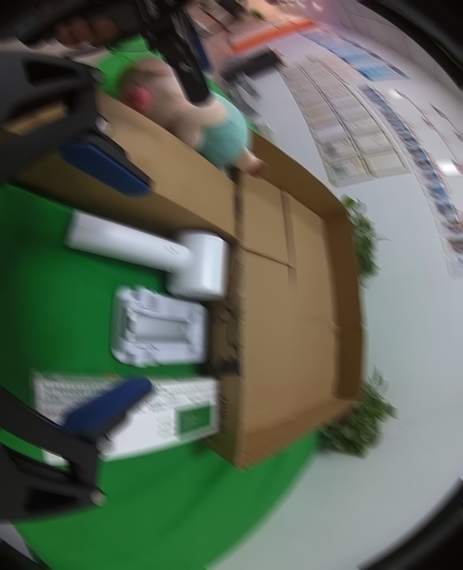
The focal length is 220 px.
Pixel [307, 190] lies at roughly 387 mm from the camera.
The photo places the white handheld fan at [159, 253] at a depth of 174 mm.
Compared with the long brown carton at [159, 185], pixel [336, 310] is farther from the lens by 310 mm.
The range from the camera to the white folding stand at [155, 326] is 178 mm.
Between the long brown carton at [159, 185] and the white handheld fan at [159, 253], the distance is 55 mm.
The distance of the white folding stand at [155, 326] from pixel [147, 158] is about 137 mm.
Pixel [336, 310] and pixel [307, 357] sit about 170 mm from each other.
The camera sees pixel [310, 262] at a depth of 414 mm.
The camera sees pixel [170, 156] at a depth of 161 mm.
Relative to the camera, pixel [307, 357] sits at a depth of 362 mm.
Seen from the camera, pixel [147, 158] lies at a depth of 143 mm.
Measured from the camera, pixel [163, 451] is 180 mm away.
